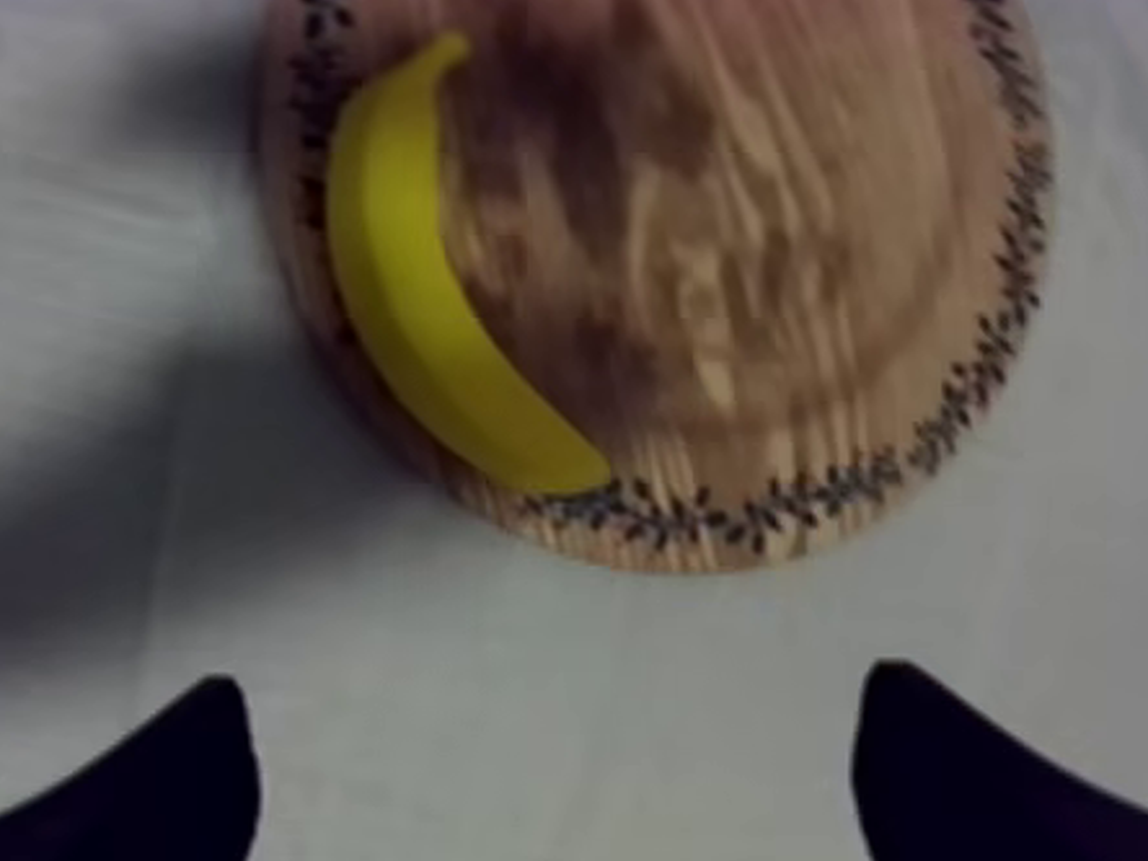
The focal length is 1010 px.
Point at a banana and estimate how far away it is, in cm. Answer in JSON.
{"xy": [427, 301], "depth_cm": 26.7}
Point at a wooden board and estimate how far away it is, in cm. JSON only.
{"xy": [787, 249], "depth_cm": 34.1}
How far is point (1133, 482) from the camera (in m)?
0.422
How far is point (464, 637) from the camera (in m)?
0.334
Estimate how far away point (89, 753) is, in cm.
29.9
